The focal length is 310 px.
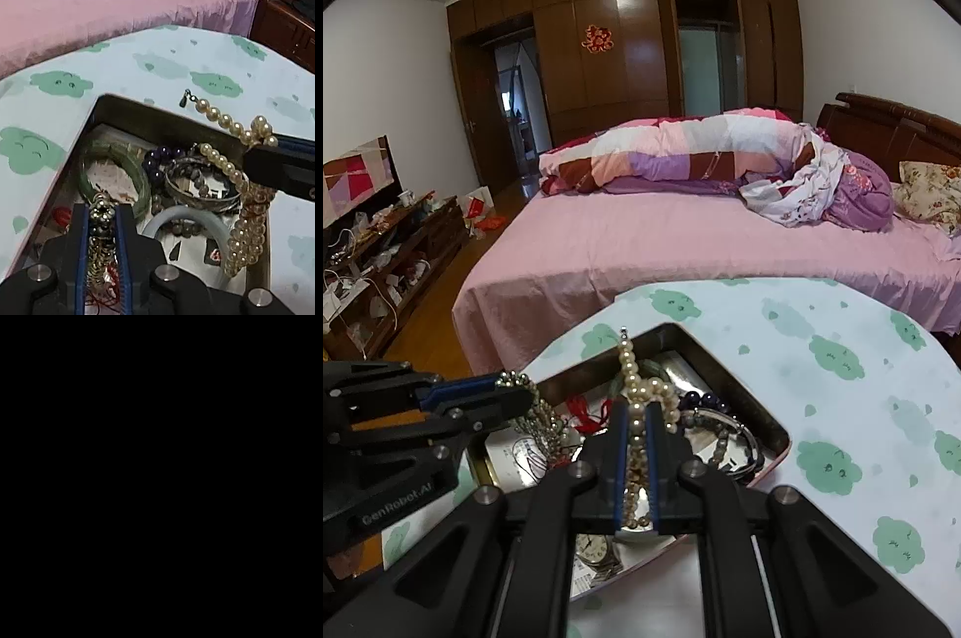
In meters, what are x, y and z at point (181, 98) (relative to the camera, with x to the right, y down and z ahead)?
(0.028, -0.066, 0.341)

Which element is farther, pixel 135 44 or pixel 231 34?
pixel 231 34

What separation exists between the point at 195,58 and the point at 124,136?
0.616 ft

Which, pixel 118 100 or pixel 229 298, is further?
pixel 118 100

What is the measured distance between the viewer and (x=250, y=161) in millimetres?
138

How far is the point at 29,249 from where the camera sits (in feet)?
0.553

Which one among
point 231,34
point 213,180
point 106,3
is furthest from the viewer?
point 231,34

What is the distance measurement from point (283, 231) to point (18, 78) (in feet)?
1.025

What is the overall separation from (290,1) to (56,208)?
1.566m

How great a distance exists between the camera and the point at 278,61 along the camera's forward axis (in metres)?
0.460

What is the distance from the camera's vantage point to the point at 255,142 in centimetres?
14.3

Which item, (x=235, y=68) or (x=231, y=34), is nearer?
(x=235, y=68)

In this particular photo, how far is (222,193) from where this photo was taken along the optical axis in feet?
0.883

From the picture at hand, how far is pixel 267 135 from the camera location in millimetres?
139

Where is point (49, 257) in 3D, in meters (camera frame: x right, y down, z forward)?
(-0.033, 0.032, 0.088)

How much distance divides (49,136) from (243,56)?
31.6 centimetres

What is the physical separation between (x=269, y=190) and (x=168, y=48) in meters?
0.302

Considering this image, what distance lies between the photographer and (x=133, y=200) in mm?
240

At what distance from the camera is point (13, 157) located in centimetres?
22.8

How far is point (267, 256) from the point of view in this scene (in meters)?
0.189

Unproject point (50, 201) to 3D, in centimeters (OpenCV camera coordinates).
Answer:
(-6.6, 2.8, 18.0)

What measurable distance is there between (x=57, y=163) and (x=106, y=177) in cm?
4.2

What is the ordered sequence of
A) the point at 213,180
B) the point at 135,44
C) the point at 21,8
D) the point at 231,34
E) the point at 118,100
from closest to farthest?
1. the point at 118,100
2. the point at 213,180
3. the point at 135,44
4. the point at 21,8
5. the point at 231,34
